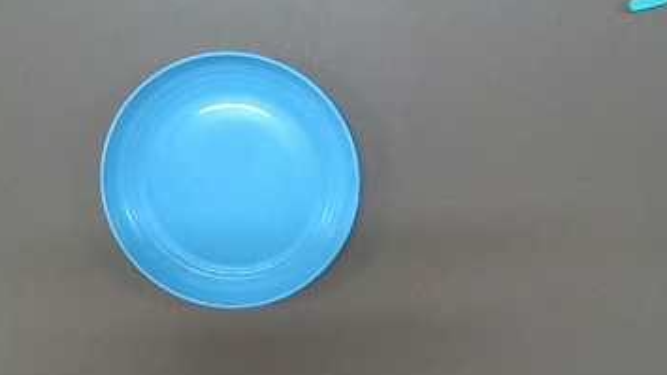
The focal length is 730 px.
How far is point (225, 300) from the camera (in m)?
0.580
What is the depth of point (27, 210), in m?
0.584
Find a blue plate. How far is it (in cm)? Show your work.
Position in the image: (228, 155)
Edge pixels: (100, 180), (358, 180)
Span in the image = 358 - 100 = 258 px
Real span ≈ 19.7 cm
Depth = focal length * real span / span in the image = 730 * 19.7 / 258 = 55.7 cm
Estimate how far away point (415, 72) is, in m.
0.561
